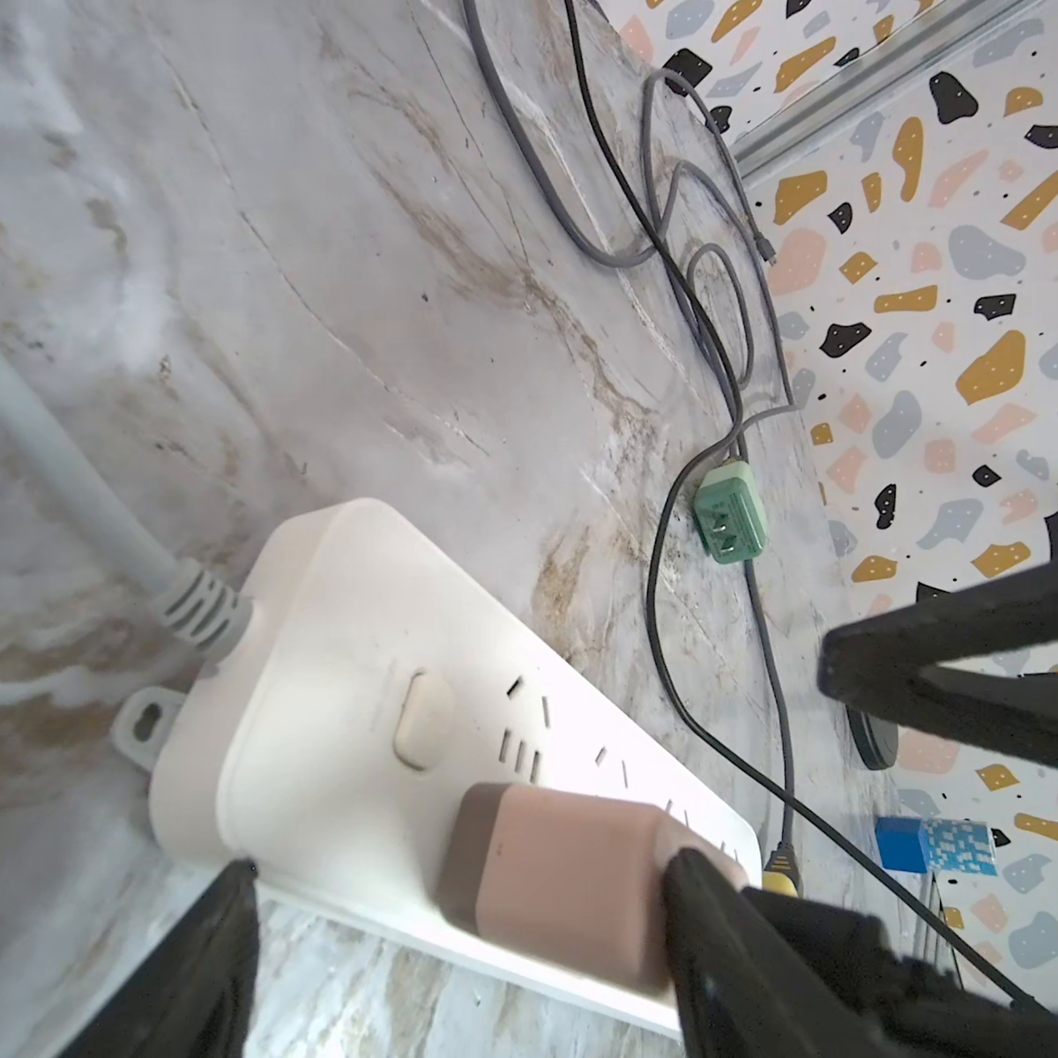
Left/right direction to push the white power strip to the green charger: right.
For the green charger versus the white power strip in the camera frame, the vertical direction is up.
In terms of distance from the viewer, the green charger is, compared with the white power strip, farther.
